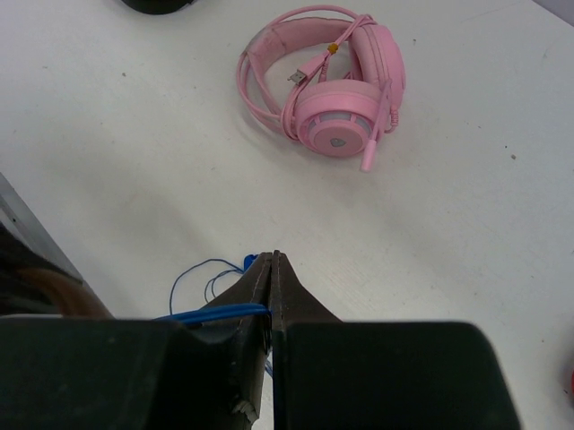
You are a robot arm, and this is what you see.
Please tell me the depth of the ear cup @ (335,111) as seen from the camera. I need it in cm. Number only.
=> 35.6
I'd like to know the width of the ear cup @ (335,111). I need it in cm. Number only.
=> 8.4
